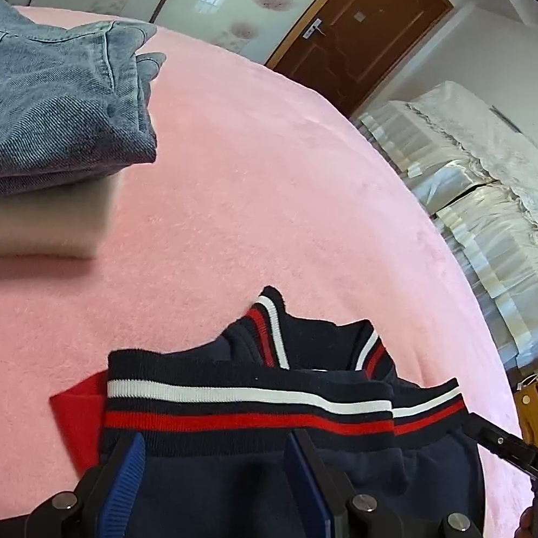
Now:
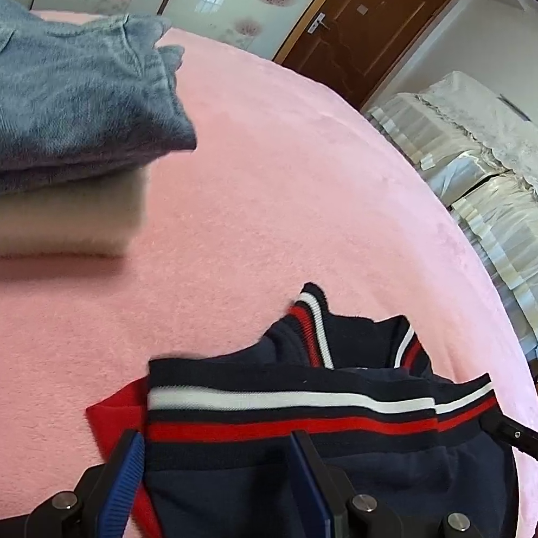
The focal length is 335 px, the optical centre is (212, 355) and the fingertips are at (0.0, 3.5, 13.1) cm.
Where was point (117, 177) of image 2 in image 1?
[87, 184]
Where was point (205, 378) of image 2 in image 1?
[163, 373]
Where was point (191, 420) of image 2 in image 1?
[146, 410]
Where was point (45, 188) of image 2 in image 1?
[22, 194]
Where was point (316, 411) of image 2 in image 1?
[266, 407]
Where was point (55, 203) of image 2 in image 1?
[31, 208]
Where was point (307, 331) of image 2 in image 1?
[262, 332]
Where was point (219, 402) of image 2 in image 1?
[174, 395]
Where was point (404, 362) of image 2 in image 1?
[366, 365]
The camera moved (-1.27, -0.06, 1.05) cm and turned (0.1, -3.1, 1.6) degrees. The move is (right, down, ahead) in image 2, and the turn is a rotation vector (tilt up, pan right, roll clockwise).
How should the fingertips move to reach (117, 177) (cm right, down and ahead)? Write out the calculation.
Match in image 1: (87, 184)
Lens distortion: too large to triangulate
Depth ≈ 12.8 cm
Right of the camera ≈ -4.2 cm
Down from the camera ≈ -7.8 cm
From the fingertips = (right, down, depth) - fingertips = (-4.2, -7.8, 12.8) - (0.0, 3.5, 13.1) = (-4.2, -11.3, -0.3) cm
Between the fingers? no
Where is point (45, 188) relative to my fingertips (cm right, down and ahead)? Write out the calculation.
Match in image 1: (22, 194)
Lens distortion: too large to triangulate
Depth ≈ 11.5 cm
Right of the camera ≈ -7.0 cm
Down from the camera ≈ -7.0 cm
From the fingertips = (right, down, depth) - fingertips = (-7.0, -7.0, 11.5) - (0.0, 3.5, 13.1) = (-7.0, -10.5, -1.6) cm
Between the fingers? no
